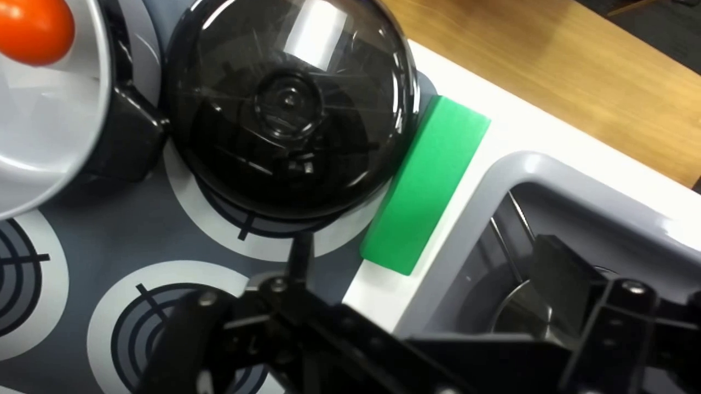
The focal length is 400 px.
approx. length of the green block	89 millimeters.
the green block physical width	30 millimeters.
farther from lens, the round metal vessel or the domed lid	The round metal vessel.
the green block range from camera	199 millimeters.
